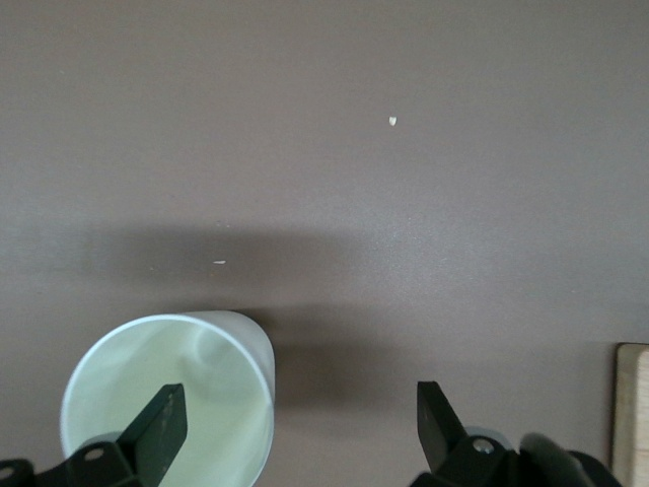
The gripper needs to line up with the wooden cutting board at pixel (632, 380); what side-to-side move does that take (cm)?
Something like 17.3 centimetres to the right.
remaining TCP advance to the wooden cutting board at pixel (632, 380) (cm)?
3.9 centimetres in the pointing direction.
